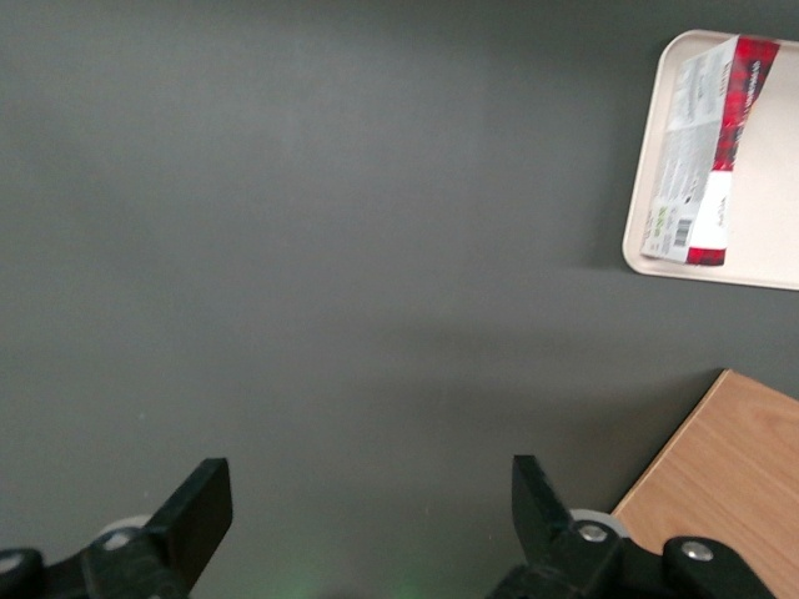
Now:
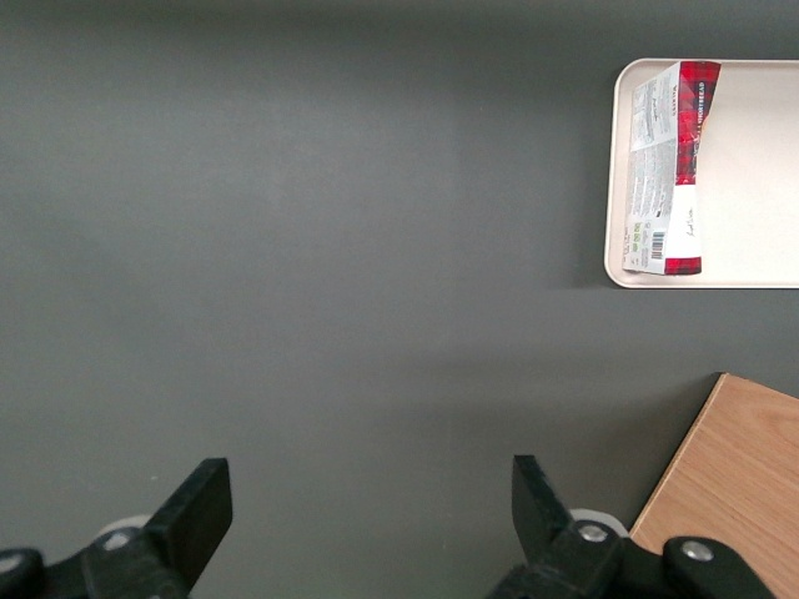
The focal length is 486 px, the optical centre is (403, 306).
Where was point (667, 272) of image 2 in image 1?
[688, 261]
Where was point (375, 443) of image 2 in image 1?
[368, 404]
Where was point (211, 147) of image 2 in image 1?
[226, 80]
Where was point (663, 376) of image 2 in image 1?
[665, 366]
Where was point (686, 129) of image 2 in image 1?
[732, 111]
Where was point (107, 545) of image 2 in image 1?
on the gripper
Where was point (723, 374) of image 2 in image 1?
[725, 371]
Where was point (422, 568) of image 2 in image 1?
[403, 529]
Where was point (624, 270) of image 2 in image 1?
[642, 254]
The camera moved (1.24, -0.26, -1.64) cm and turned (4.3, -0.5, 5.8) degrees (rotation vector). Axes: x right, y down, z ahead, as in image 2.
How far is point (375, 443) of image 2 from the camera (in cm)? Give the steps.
Match in image 1: (368, 404)
Lens distortion: small
Without the rotation = (368, 404) rotated by (-4.3, 0.5, -5.8) degrees = (384, 445)
Shift in x = 384 − 375 = 9 px, too small to triangulate
Depth by eye ≈ 62.1 cm
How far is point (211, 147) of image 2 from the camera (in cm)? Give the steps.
Match in image 1: (226, 80)
Lens distortion: small
Without the rotation = (226, 80) rotated by (-4.3, 0.5, -5.8) degrees = (217, 141)
Shift in x = 217 − 211 = 6 px, too small to triangulate
Depth by eye ≈ 56.0 cm
